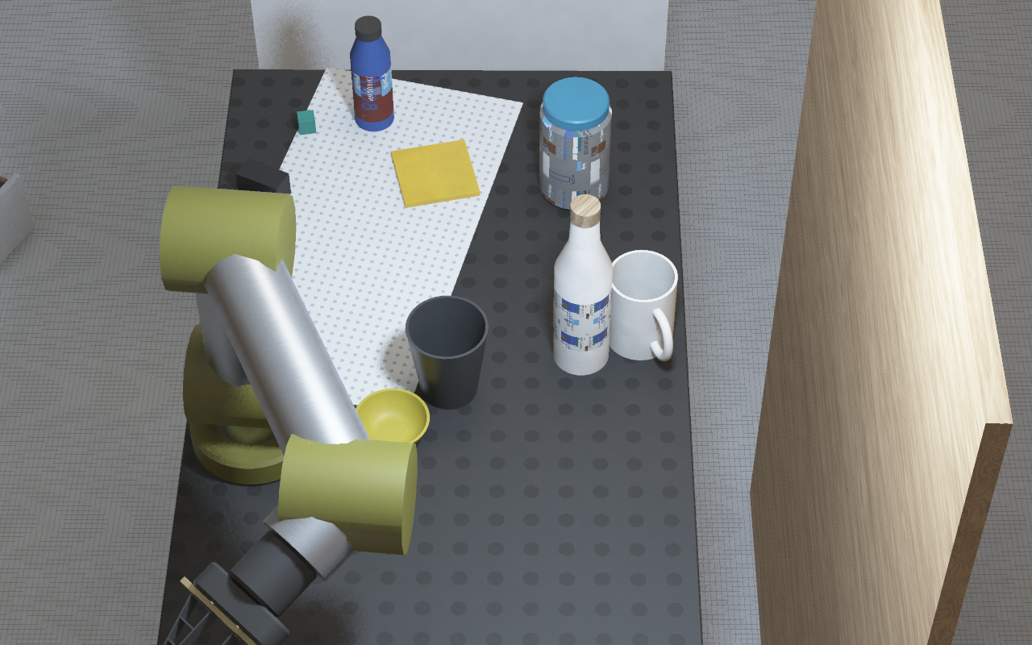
Seen from the camera, point 414,202 lies at a depth of 248 cm.
Point 556,560 and the block at 306,122 are 66 cm apart.
From where the picture was taken, the mug at 642,305 is about 227 cm away.
From the lens, the cup at 447,349 is about 232 cm away.
The distance from the camera to the block at 306,122 is 255 cm.
Looking through the camera, point 375,519 is about 190 cm away.
The Euclidean distance from the mug at 642,305 to the bottle at 371,76 measures 45 cm.
